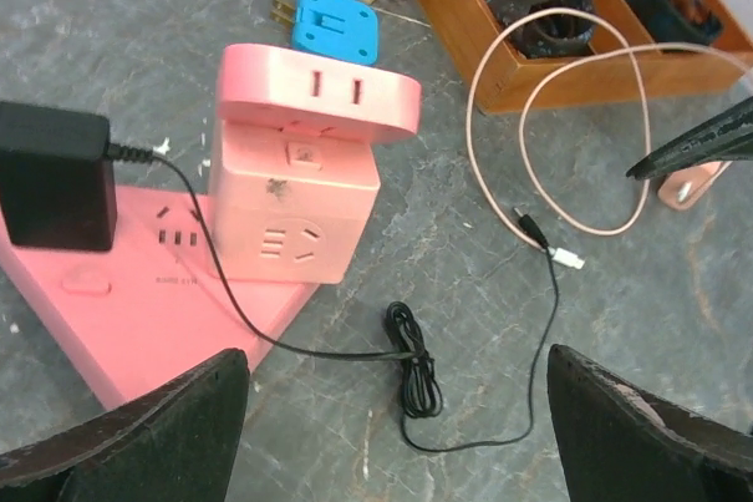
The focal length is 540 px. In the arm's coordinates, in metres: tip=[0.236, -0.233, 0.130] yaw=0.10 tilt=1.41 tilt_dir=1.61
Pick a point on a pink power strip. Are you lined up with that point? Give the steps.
Pink power strip: at (132, 307)
Spot straight below the gripper: (306, 456)
Gap right in the picture ≈ -0.080 m
Gap up in the picture ≈ 0.040 m
Picture right, in the arm's axes = (cos(yaw), sin(yaw)) = (cos(0.10), sin(0.10)) = (0.995, 0.100)
Picture up, in the arm's axes = (-sin(yaw), cos(yaw)) = (-0.100, 0.995)
Move = gap right × picture right + gap up × picture up = -0.080 × (0.995, 0.100) + 0.040 × (-0.100, 0.995) = (-0.084, 0.032) m
New position = tip + move = (0.236, -0.233) + (-0.084, 0.032) = (0.152, -0.201) m
Distance to move = √((-0.084)² + 0.032²) = 0.090 m
Lined up (within 0.02 m)? 0.090 ≥ 0.02, so no
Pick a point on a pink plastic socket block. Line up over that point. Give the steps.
Pink plastic socket block: at (308, 107)
Spot straight below the gripper: (306, 456)
Gap right in the picture ≈ -0.034 m
Gap up in the picture ≈ 0.069 m
Picture right, in the arm's axes = (cos(yaw), sin(yaw)) = (cos(0.10), sin(0.10)) = (0.995, 0.100)
Picture up, in the arm's axes = (-sin(yaw), cos(yaw)) = (-0.100, 0.995)
Move = gap right × picture right + gap up × picture up = -0.034 × (0.995, 0.100) + 0.069 × (-0.100, 0.995) = (-0.041, 0.065) m
New position = tip + move = (0.236, -0.233) + (-0.041, 0.065) = (0.195, -0.168) m
Distance to move = √((-0.041)² + 0.065²) = 0.077 m
Lined up to begin with (within 0.02 m)? 0.077 ≥ 0.02, so no
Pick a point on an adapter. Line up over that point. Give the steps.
Adapter: at (44, 142)
Spot straight below the gripper: (306, 456)
Gap right in the picture ≈ -0.113 m
Gap up in the picture ≈ 0.074 m
Picture right, in the arm's axes = (cos(yaw), sin(yaw)) = (cos(0.10), sin(0.10)) = (0.995, 0.100)
Picture up, in the arm's axes = (-sin(yaw), cos(yaw)) = (-0.100, 0.995)
Move = gap right × picture right + gap up × picture up = -0.113 × (0.995, 0.100) + 0.074 × (-0.100, 0.995) = (-0.120, 0.062) m
New position = tip + move = (0.236, -0.233) + (-0.120, 0.062) = (0.116, -0.171) m
Distance to move = √((-0.120)² + 0.062²) = 0.135 m
Lined up to begin with (within 0.02 m)? 0.135 ≥ 0.02, so no
